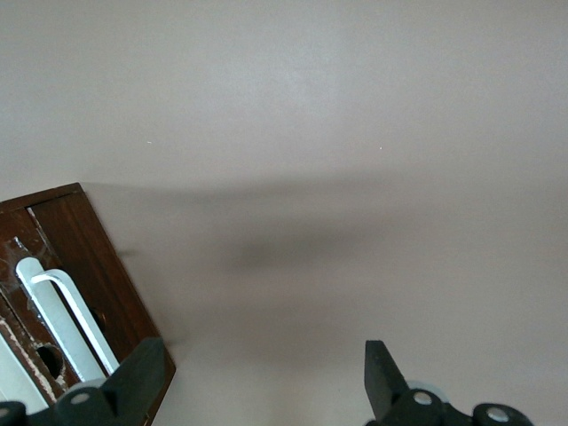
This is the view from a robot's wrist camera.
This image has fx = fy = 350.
The 3D distance between point (292, 33) and the white bar handle at (67, 318) comes to 44.3 cm.
Comparing point (328, 178) with the white bar handle at (67, 318), the object at greater depth is point (328, 178).
Comparing how far point (450, 24) and point (395, 342) are from the camera, the farther is point (395, 342).
From the lens, point (256, 42) is about 45.1 cm away.
